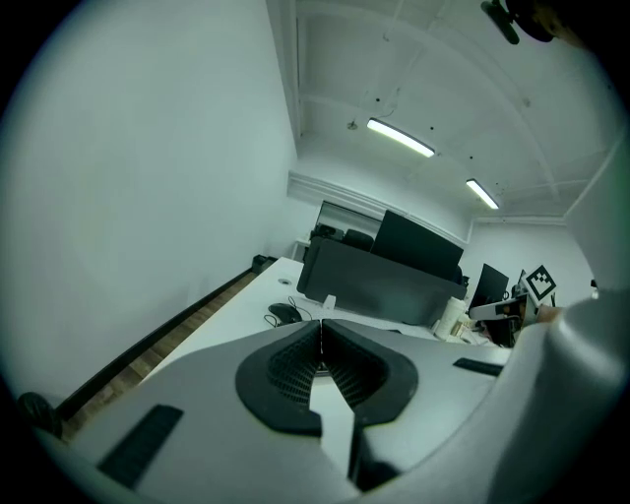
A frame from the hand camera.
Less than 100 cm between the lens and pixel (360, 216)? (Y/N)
N
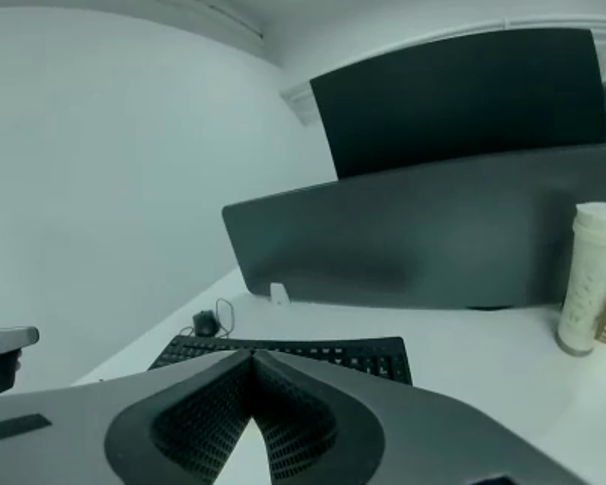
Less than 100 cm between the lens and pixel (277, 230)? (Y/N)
Y
